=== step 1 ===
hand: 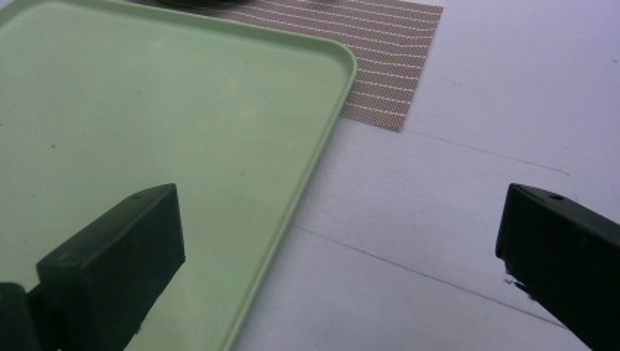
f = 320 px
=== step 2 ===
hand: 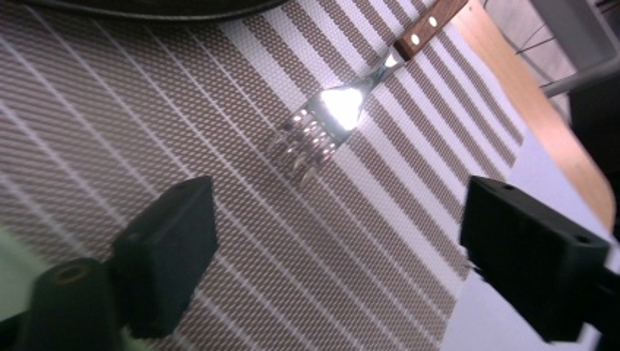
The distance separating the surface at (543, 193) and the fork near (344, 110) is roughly 6 inches.
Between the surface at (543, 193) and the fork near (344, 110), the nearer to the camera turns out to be the fork near (344, 110).
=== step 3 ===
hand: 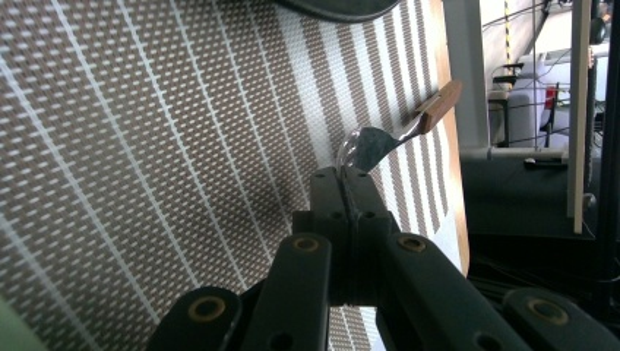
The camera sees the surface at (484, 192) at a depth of 44 inches.
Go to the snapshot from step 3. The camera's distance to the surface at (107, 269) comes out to 3 inches.
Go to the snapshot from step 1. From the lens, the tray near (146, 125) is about 9 inches away.
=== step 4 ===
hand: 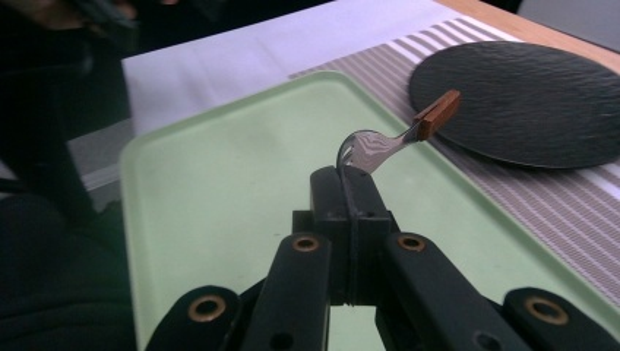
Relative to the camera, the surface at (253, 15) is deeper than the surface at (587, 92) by 11 inches.
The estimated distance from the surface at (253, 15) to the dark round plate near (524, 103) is 19 inches.
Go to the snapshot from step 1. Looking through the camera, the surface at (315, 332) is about 6 inches away.
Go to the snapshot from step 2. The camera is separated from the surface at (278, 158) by 5 inches.
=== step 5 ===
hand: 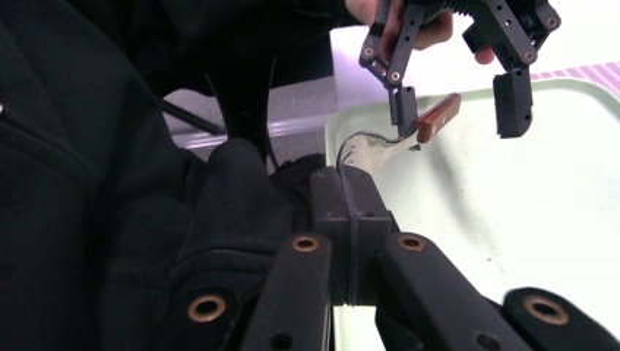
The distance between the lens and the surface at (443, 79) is 15 inches.
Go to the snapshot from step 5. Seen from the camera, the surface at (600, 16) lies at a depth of 16 inches.
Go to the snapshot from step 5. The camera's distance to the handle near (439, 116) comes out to 8 inches.
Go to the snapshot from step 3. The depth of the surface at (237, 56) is 4 inches.
